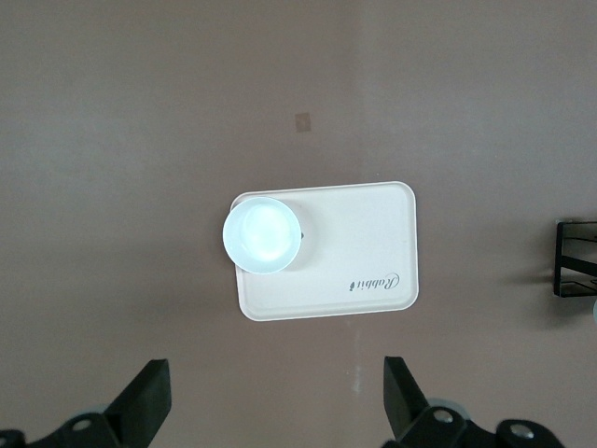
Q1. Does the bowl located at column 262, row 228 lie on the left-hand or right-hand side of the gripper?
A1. Left.

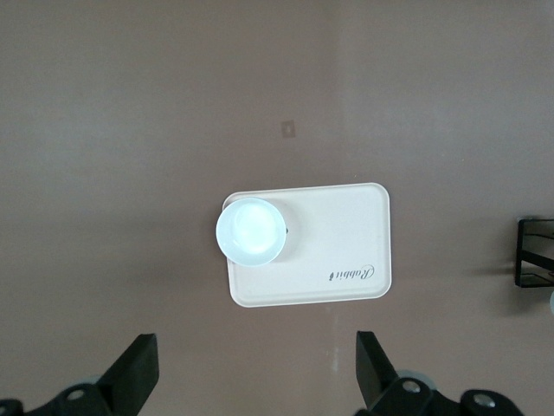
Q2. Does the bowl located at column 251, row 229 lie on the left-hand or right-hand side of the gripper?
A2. Left.

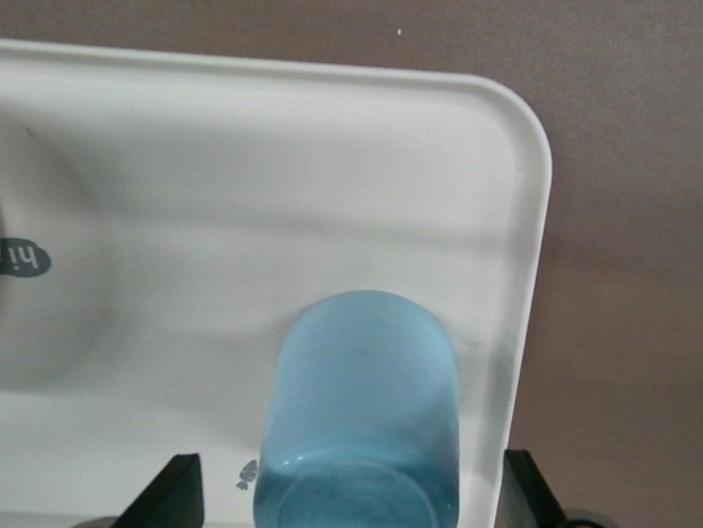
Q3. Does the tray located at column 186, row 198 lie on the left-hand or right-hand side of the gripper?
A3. Left.

